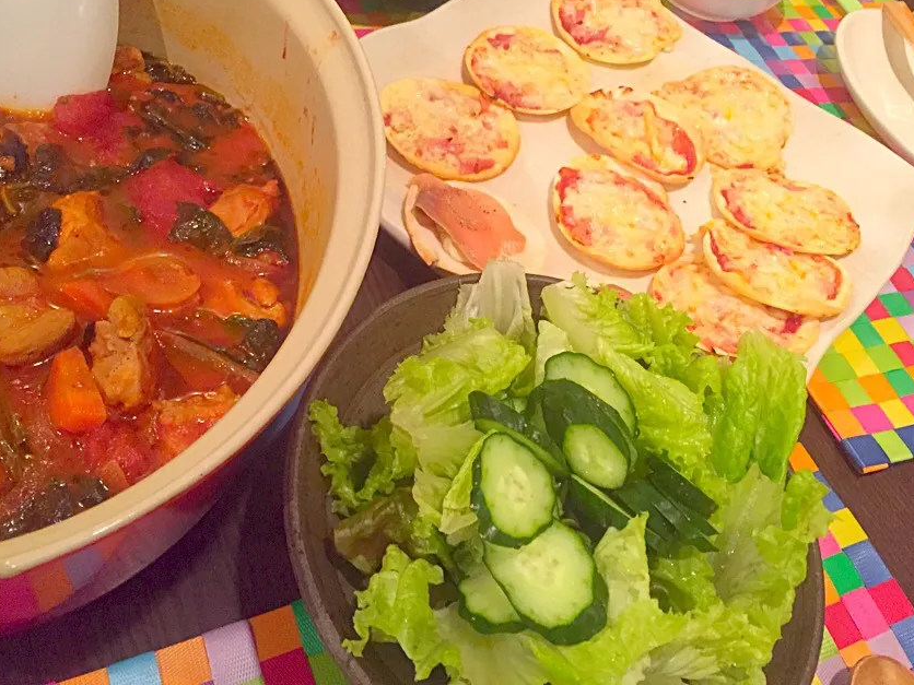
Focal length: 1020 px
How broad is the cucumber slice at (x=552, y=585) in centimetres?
3.3 cm.
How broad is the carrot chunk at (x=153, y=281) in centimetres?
2.3 cm.
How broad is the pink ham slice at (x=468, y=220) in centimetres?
3.3 cm.
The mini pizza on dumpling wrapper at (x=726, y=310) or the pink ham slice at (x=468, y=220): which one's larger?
The mini pizza on dumpling wrapper.
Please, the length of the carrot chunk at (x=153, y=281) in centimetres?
4.3 cm.
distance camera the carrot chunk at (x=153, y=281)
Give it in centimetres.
44.7 cm.
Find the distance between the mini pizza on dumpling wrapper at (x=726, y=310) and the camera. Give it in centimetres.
59.9 cm.
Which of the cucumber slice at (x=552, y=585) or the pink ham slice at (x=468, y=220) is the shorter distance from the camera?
The cucumber slice.
